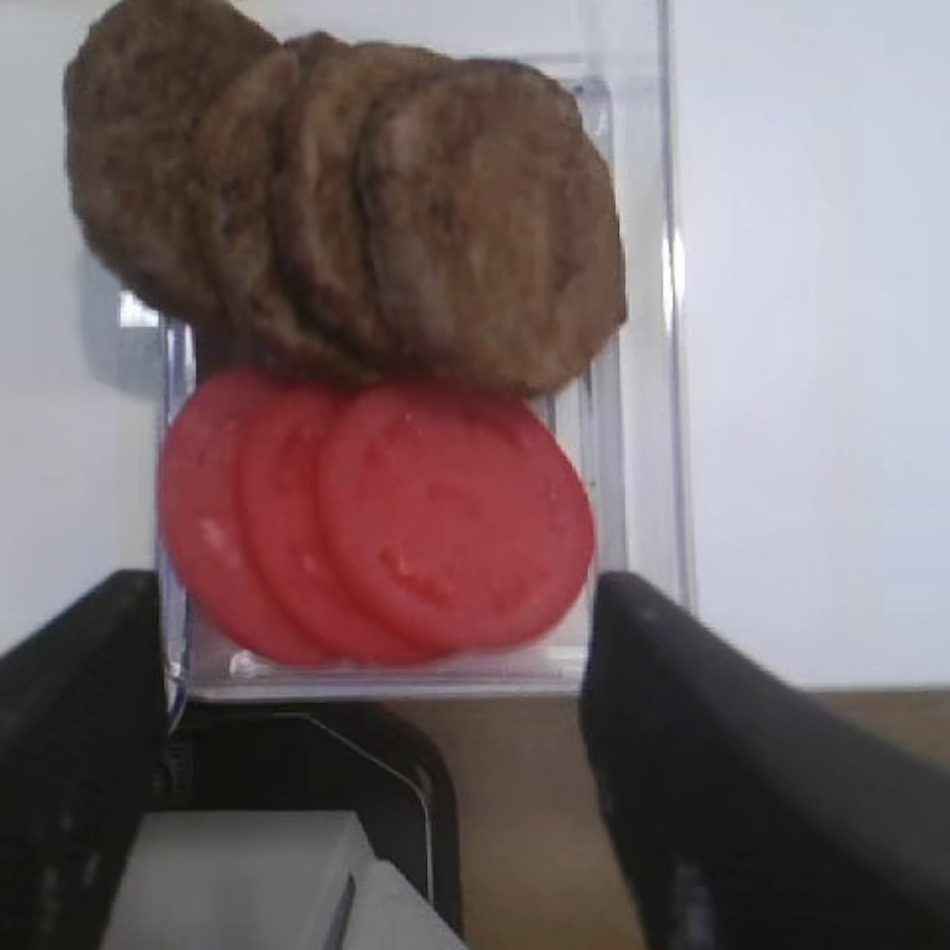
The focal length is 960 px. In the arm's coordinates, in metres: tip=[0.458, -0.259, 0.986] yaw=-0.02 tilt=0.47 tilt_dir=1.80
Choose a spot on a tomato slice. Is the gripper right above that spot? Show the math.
Tomato slice: pixel (450, 499)
Spot straight below the gripper: (432, 583)
Offset right in the picture ~ 0.005 m
Offset up in the picture ~ 0.021 m
Picture right, in the arm's axes = (cos(yaw), sin(yaw)) = (cos(-0.02), sin(-0.02)) = (1.000, -0.020)
Picture up, in the arm's axes = (-sin(yaw), cos(yaw)) = (0.020, 1.000)
Move = offset right * picture right + offset up * picture up = 0.005 * (1.000, -0.020) + 0.021 * (0.020, 1.000) = (0.005, 0.021) m
Target = tip + move = (0.458, -0.259) + (0.005, 0.021) = (0.463, -0.238) m
Distance to move = sqrt(0.005**2 + 0.021**2) = 0.022 m
Lined up (within 0.02 m)? 0.022 >= 0.02, so no
